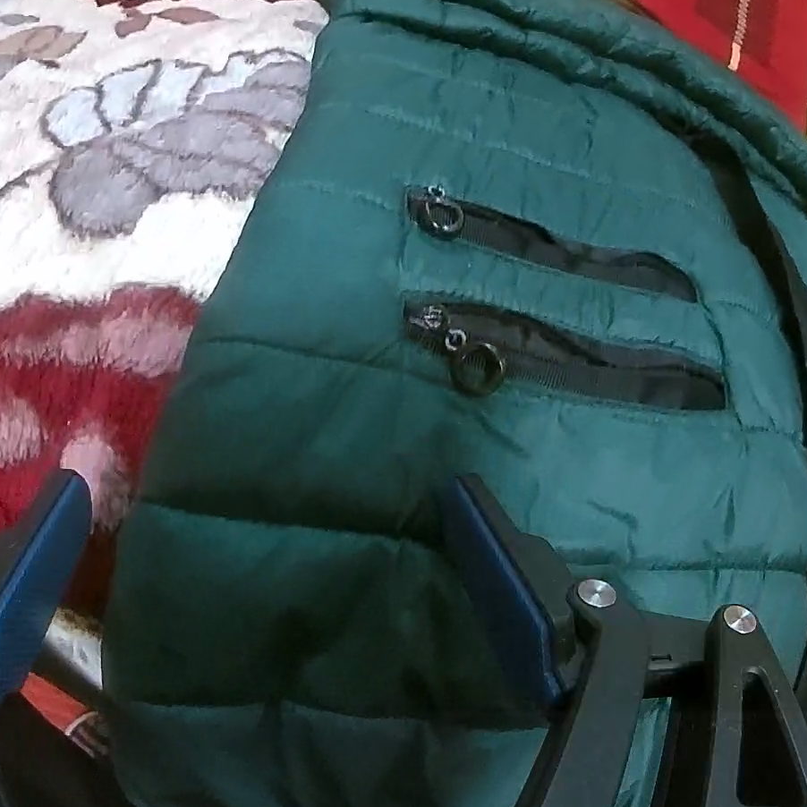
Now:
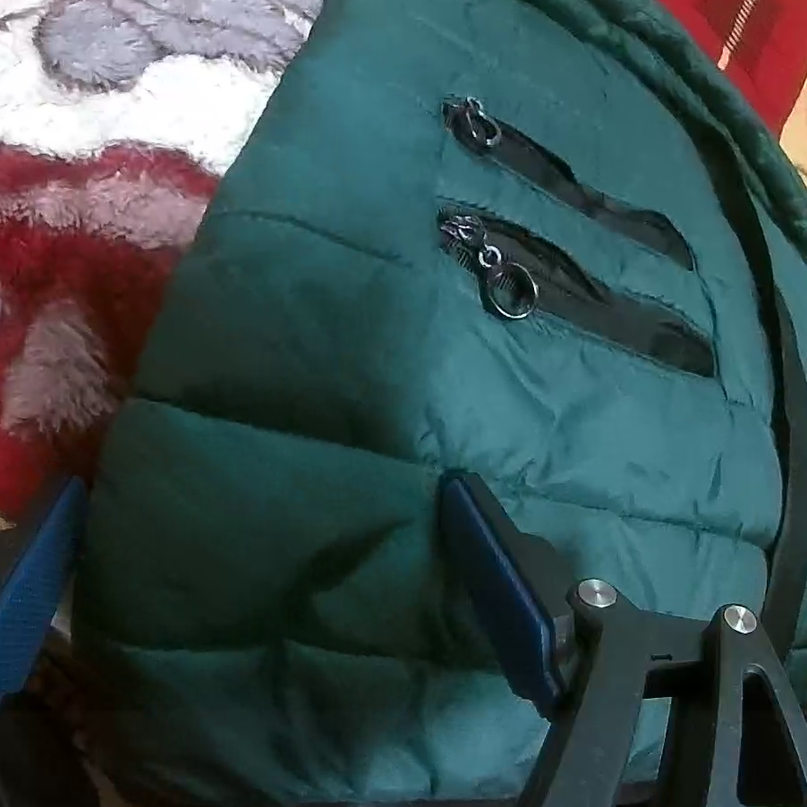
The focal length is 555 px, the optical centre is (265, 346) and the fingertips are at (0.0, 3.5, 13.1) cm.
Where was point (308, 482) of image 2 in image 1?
[292, 565]
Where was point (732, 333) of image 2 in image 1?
[745, 355]
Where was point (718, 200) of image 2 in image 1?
[728, 215]
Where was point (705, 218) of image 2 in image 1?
[709, 240]
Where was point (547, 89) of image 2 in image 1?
[525, 149]
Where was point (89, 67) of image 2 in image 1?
[97, 216]
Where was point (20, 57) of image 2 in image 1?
[39, 211]
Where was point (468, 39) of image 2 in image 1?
[438, 120]
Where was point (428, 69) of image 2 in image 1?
[393, 164]
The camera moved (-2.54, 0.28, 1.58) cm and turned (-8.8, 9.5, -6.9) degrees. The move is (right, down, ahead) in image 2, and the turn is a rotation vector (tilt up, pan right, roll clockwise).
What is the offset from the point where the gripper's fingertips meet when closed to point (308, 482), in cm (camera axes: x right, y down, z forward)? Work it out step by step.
Match in image 1: (292, 565)
Lens distortion: small
Corrected for the turn = (292, 565) rotated by (8.8, -9.5, 6.9) degrees = (180, 469)
Parallax in x = 180 − 308 = -128 px
Pixels from centre = 180 − 265 = -85 px
Depth = (focal length × move right − pixels from centre × move ahead) / parallax = (555 × (-2.54) − (-85) × 1.58) / (-128) = (-1409.7 − (-134.3)) / (-128) = -1275.4 / (-128) = 10.0 cm
Right of the camera = (x − centre x) × depth / focal length = (308 − 265) × 10.0 / 555 = 0.8 cm
Down from the camera = (y − centre y) × depth / focal length = (482 − 346) × 10.0 / 555 = 2.5 cm
Offset = (right, down, depth) − fingertips = (0.8, 2.5, 10.0) − (0.0, 3.5, 13.1) = (0.8, -1.0, -3.1) cm
Between the fingers? maybe
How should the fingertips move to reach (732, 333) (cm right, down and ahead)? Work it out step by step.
Match in image 1: (745, 355)
Lens distortion: too large to triangulate
Depth ≈ 13.8 cm
Right of the camera ≈ 15.8 cm
Down from the camera ≈ -0.5 cm
Offset = (right, down, depth) − fingertips = (15.8, -0.5, 13.8) − (0.0, 3.5, 13.1) = (15.8, -4.0, 0.7) cm
Between the fingers? no
